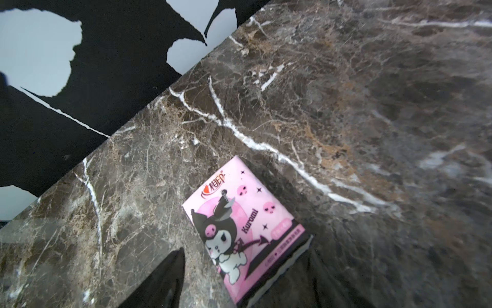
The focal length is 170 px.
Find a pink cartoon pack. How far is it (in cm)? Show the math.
Pixel: (255, 240)
Edge pixels: (212, 259), (276, 199)
Span in the image = sqrt((276 - 212)^2 + (259 - 199)^2) = 88 px
Real span ≈ 5.0 cm
Distance from the camera = focal length * real span / span in the image = 170 * 5.0 / 88 = 9.7 cm
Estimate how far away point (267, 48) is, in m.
0.220
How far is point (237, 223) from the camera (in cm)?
10.4
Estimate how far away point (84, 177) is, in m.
0.237
